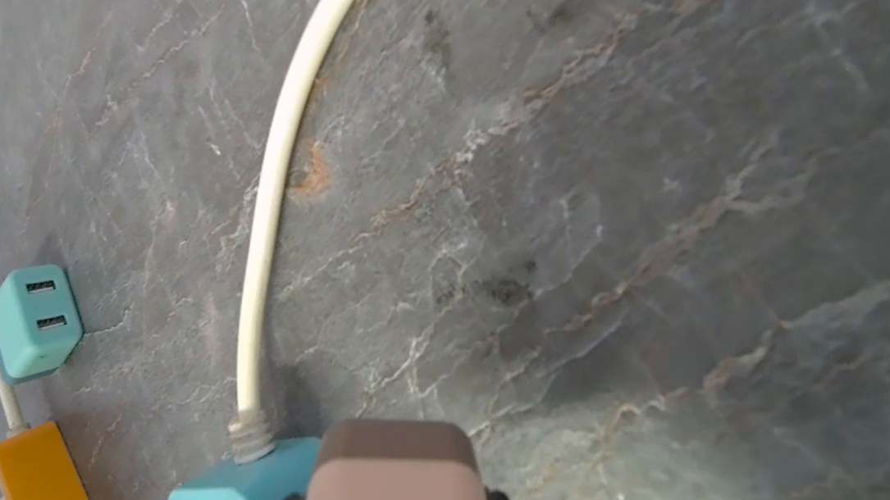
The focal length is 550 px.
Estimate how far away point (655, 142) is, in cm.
10.2
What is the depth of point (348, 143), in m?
0.151
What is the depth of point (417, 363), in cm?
14.2
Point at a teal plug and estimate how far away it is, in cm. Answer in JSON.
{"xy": [33, 315], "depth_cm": 26.0}
